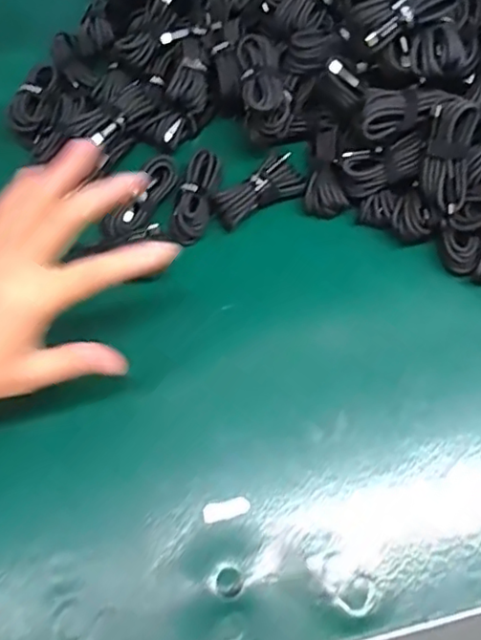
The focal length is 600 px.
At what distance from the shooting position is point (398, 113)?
41.9 centimetres

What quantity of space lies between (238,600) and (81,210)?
254mm

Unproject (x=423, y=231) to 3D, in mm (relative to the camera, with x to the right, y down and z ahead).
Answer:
(139, -69, 452)

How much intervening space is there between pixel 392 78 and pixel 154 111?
0.656ft

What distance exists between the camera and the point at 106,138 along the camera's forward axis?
1.516 feet

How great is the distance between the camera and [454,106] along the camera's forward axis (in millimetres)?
392

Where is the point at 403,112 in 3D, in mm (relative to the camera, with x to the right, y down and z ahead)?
(120, -154, 420)

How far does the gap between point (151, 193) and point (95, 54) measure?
14.9 centimetres

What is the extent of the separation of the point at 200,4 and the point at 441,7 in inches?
8.47

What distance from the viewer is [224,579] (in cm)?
41.3

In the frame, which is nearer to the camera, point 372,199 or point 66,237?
point 66,237

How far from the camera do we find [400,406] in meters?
0.581

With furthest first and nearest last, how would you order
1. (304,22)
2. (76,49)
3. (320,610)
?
1. (76,49)
2. (304,22)
3. (320,610)

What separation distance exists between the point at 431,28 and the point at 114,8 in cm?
31.4

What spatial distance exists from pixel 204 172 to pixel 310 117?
0.334ft

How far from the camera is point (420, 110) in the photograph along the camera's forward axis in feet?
1.385

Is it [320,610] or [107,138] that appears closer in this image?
[320,610]

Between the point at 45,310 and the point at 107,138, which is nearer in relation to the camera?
the point at 45,310

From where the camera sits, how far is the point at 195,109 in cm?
48.0

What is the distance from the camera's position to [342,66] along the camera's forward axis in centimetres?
44.6

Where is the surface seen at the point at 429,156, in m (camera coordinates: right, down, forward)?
(0.136, -0.118, 0.415)

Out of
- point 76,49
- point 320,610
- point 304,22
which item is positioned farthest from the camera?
point 76,49

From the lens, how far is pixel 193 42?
0.490m
